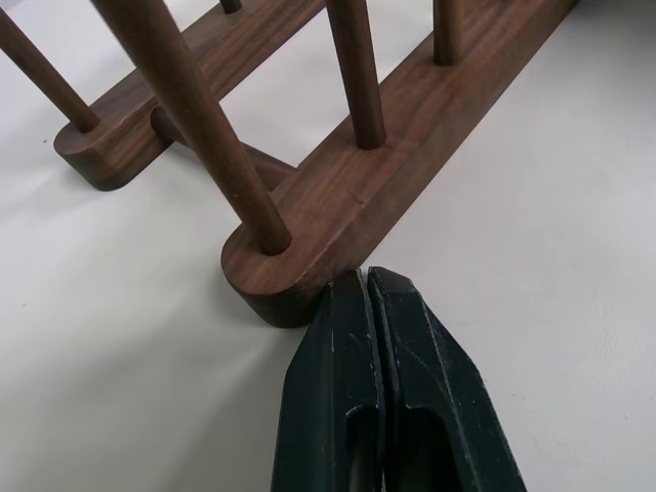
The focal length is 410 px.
Can you tell how far the spot at (440,295) is from the camera (centimetres)? Number only. 10.2
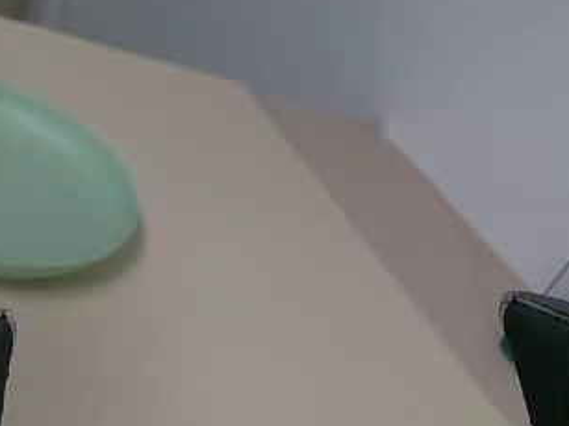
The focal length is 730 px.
Can you tell how far the spot at (86,273) is from the camera (centimetres)? Number only. 42.4
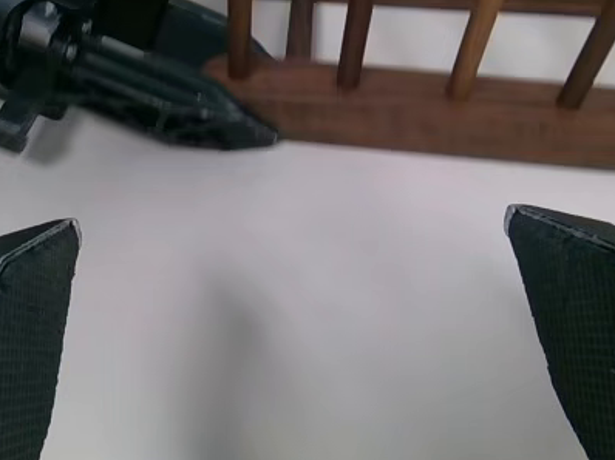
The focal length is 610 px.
Can you tell how far the spot at (161,25) is from the camera (centimetres)? Number only. 21.4
